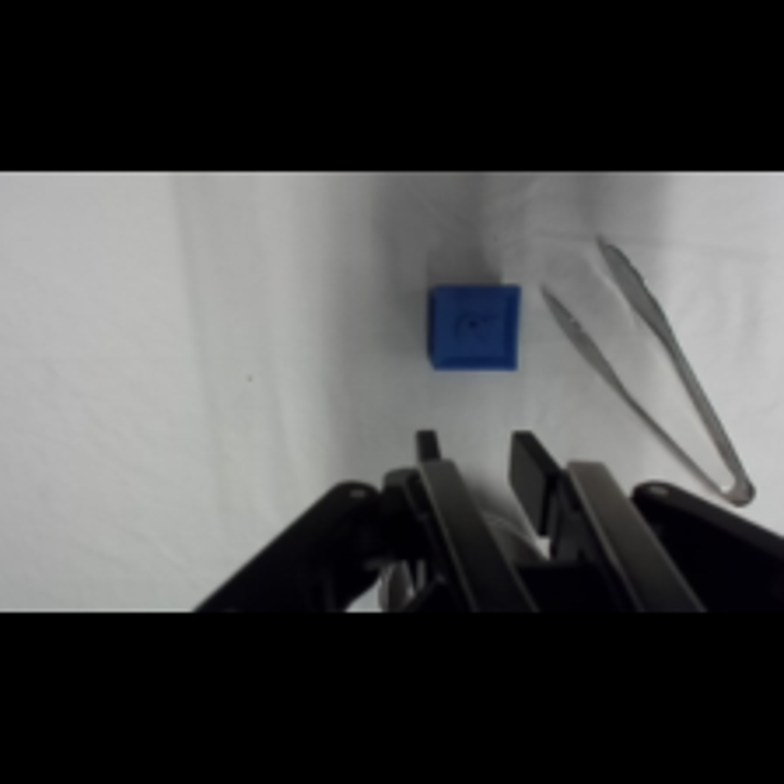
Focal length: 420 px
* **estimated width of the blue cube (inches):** 2.3
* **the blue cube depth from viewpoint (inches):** 11.1
